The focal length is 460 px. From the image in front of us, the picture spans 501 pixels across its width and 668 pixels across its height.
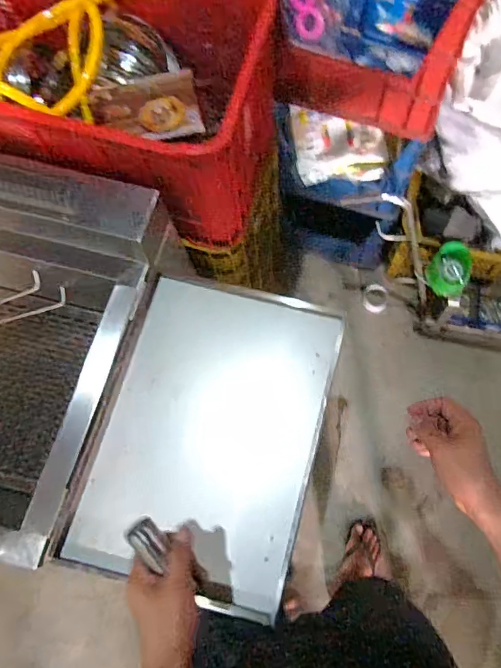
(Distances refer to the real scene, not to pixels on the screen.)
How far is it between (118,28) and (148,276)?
0.455 metres

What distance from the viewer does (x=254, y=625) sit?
62.0 cm

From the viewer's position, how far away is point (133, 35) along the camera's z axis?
866 millimetres

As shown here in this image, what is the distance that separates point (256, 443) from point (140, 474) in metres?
0.182

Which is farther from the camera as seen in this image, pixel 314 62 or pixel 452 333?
pixel 452 333

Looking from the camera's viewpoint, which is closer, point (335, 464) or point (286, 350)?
point (286, 350)

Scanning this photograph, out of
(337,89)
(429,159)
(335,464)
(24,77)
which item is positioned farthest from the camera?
(335,464)

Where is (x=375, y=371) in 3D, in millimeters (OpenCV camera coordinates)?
(472, 137, 1625)

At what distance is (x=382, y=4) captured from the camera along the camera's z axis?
0.836 metres

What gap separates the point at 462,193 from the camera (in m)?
1.232

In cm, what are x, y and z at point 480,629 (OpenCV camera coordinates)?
(68.1, 86.6, 125.1)

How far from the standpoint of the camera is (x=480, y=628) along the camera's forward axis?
1252 millimetres

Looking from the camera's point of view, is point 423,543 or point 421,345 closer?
point 423,543

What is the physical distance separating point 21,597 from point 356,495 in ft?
3.386

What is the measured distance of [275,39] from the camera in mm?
906

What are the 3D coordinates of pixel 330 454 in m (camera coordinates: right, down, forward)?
(0.273, 0.389, 1.449)

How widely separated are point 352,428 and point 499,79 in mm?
1031

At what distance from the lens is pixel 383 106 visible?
0.950 metres

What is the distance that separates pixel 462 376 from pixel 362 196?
2.457 ft

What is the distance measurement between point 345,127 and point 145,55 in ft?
1.643

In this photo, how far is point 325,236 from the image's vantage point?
5.162 ft

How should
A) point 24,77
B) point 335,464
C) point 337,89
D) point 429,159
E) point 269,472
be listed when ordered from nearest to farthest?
point 269,472 < point 24,77 < point 337,89 < point 429,159 < point 335,464

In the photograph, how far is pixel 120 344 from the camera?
2.543ft
